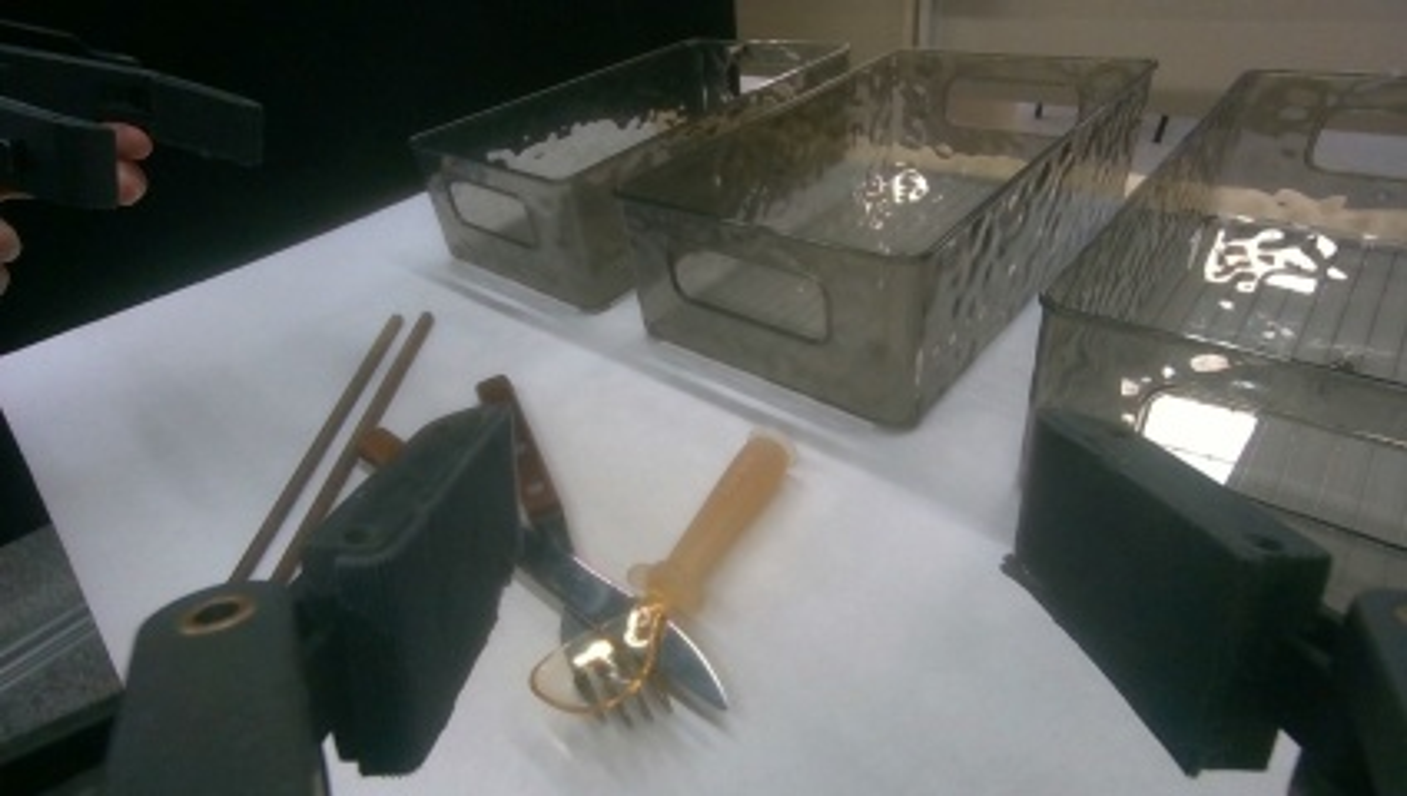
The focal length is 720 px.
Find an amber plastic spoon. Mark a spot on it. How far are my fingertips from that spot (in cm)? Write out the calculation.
Where the fingertips would meet: at (759, 440), depth ≈ 11.2 cm
Amber plastic spoon: at (691, 555), depth ≈ 23.5 cm
Ahead = object depth − fingertip depth = 23.5 − 11.2 = 12.3 cm
Right of the fingertips ≈ -1.2 cm
Down from the fingertips ≈ 4.5 cm
Distance = √(ahead² + right² + down²) = √(12.3² + (-1.2)² + 4.5²) = 13.2 cm
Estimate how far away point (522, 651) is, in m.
0.227
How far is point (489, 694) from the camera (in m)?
0.216
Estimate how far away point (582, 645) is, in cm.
21.9
